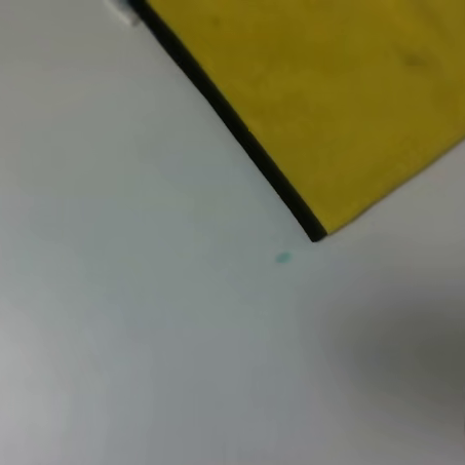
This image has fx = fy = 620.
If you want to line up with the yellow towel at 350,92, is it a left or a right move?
right
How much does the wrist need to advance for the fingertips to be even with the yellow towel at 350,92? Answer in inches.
11.0 in
